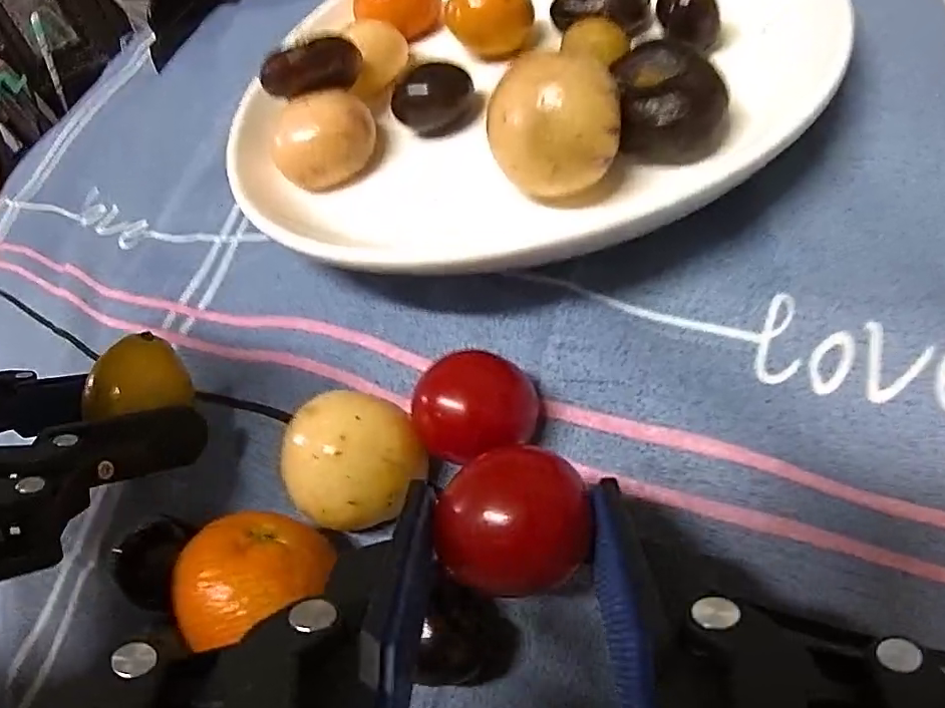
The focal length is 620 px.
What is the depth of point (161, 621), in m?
0.163
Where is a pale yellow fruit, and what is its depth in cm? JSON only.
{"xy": [353, 456], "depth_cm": 14.2}
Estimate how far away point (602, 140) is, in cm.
16.7
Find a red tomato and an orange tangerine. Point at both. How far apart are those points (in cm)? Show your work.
Red tomato: pixel (514, 519), depth ≈ 10.8 cm
Orange tangerine: pixel (250, 576), depth ≈ 12.2 cm
Difference across the image ≈ 6.3 cm
Depth difference = 12.2 − 10.8 = 1.4 cm
Distance = √(difference across the image² + depth difference²) = √(6.3² + 1.4²) = 6.5 cm
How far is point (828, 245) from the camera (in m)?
0.159
